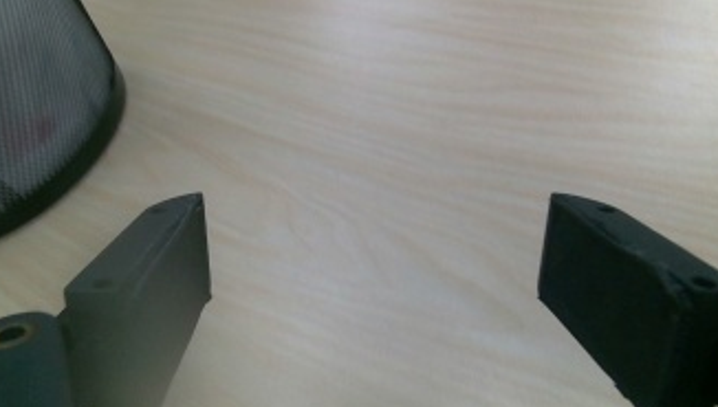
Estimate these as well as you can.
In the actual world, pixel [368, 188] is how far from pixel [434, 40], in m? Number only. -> 0.119
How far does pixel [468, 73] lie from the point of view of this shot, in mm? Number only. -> 279
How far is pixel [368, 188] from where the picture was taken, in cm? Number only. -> 24.1
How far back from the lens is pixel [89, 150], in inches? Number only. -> 10.8
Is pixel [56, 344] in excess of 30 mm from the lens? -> yep
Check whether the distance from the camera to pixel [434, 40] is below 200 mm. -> nope
